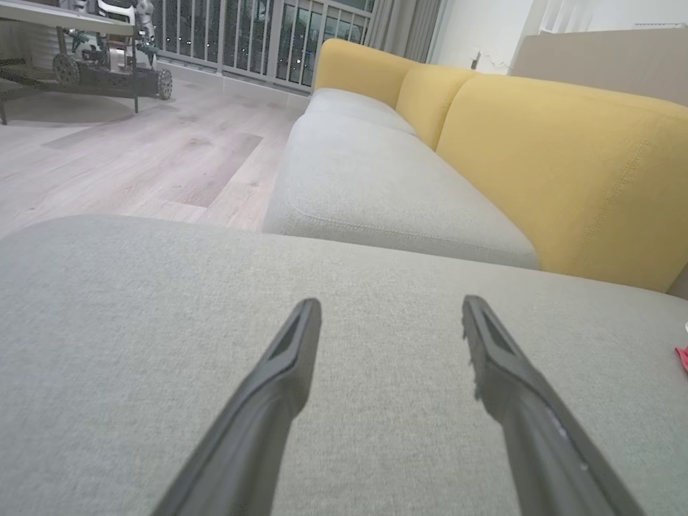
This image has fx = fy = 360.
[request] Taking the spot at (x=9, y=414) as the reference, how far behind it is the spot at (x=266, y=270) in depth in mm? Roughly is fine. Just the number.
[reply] 168
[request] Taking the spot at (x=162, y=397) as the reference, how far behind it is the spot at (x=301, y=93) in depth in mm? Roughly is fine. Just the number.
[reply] 3632
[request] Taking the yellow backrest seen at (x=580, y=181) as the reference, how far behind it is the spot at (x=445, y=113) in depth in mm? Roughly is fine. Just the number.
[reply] 979
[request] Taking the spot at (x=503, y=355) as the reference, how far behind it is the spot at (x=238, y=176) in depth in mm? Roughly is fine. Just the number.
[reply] 1646
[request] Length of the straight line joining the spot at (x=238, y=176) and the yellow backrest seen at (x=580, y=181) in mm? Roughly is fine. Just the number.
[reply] 1421
